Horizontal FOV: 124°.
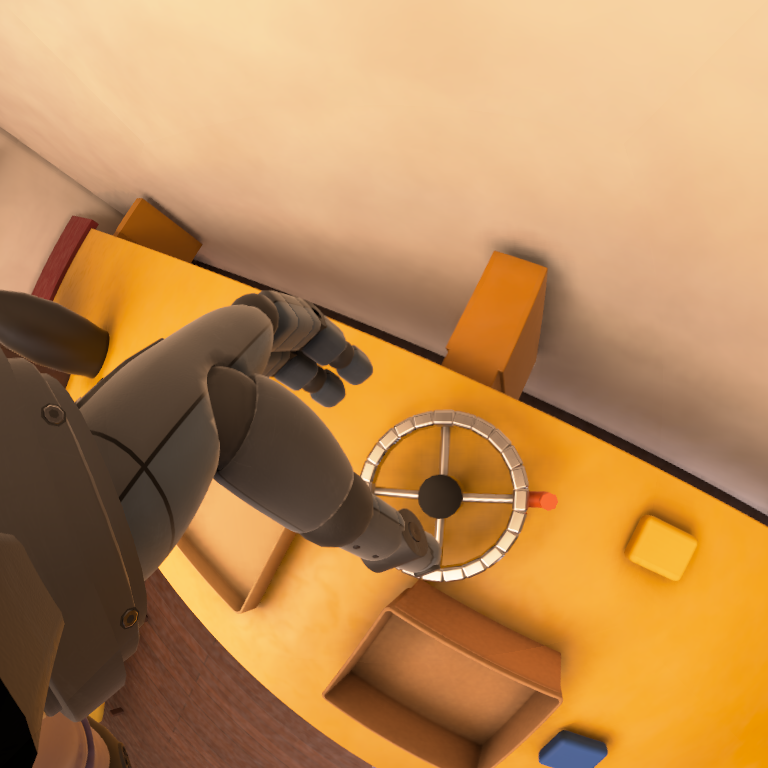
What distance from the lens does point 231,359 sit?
0.252 ft

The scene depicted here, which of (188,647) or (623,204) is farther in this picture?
(188,647)

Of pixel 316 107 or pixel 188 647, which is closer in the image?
pixel 316 107

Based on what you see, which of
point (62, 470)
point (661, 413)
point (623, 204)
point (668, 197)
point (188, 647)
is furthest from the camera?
point (188, 647)

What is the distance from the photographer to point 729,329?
0.258 meters

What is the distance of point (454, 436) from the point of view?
304 millimetres

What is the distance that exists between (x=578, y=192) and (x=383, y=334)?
98.5 centimetres

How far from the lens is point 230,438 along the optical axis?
0.066 metres

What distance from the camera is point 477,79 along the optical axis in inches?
7.72

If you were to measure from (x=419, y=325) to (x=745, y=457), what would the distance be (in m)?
0.876

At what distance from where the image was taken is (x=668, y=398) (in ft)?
1.612

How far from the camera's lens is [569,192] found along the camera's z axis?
0.862 feet

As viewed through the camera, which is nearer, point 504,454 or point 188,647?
point 504,454

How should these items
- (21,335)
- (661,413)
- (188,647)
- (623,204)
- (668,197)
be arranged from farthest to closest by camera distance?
(188,647) > (661,413) > (21,335) > (623,204) > (668,197)

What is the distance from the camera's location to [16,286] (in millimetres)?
1083

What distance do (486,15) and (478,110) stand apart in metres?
0.094

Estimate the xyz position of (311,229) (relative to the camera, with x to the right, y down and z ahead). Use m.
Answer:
(-0.147, -0.313, 0.662)

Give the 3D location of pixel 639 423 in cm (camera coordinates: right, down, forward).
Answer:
(60.2, 9.3, 68.2)

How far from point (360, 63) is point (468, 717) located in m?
0.599

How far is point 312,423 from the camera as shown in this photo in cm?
7.9

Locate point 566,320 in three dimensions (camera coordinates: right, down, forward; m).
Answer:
(0.280, -0.097, 0.490)

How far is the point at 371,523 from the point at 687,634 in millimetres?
339

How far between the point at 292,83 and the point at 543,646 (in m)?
0.593
